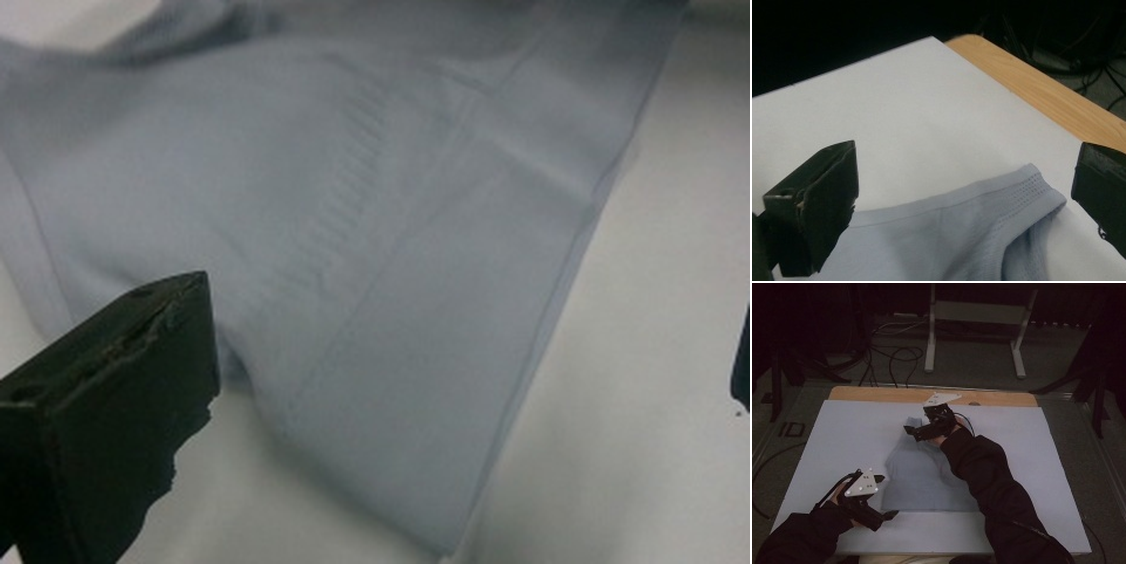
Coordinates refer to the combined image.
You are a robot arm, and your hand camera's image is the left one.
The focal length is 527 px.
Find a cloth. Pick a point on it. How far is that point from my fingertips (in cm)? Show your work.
Where the fingertips would meet: at (471, 308), depth: about 11.4 cm
Cloth: at (337, 226), depth: about 18.2 cm
Ahead = object depth - fingertip depth = 18.2 - 11.4 = 6.8 cm
Right of the fingertips: about -4.0 cm
Down from the fingertips: about -2.4 cm
Straight-line distance = sqrt(ahead^2 + right^2 + down^2) = sqrt(6.8^2 + (-4.0)^2 + (-2.4)^2) = 8.2 cm
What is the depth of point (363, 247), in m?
0.181
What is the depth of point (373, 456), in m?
0.147
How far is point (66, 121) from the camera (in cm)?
18.6
